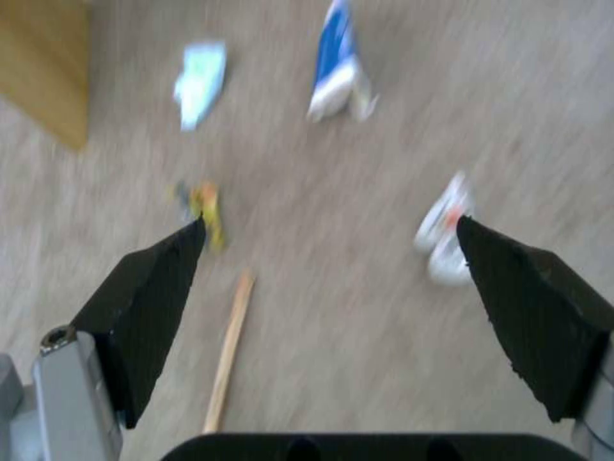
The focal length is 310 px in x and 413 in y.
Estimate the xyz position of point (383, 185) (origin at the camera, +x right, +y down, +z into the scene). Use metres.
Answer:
(0.089, -0.040, 0.357)

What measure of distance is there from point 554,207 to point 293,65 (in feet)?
1.127

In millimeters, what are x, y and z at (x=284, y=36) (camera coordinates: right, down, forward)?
(-31, -222, 472)

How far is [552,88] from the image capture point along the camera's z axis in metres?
0.340

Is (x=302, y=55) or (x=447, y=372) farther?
(x=302, y=55)

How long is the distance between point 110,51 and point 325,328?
56.9 cm

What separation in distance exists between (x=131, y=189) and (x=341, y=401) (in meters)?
0.372

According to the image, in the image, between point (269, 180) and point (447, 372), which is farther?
point (269, 180)

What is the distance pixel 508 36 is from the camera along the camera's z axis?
0.374 metres

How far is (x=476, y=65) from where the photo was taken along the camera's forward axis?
37.4 centimetres

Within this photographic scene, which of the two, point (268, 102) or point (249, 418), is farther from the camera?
point (268, 102)

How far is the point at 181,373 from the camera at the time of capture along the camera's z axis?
1.154 ft

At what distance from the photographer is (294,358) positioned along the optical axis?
0.323 metres

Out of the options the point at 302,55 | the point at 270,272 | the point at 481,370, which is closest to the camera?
the point at 481,370

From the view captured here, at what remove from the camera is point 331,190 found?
0.372m

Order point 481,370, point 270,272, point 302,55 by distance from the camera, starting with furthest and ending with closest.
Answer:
point 302,55
point 270,272
point 481,370

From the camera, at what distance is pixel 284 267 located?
35.7 cm

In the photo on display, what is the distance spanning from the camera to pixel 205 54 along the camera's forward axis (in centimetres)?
49.6

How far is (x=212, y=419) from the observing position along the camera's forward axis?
32.4cm

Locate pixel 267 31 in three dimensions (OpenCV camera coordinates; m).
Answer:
(-0.060, -0.235, 0.487)

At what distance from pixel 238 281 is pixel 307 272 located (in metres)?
0.084

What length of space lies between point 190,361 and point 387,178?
0.274 meters

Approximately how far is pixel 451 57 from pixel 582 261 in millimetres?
223
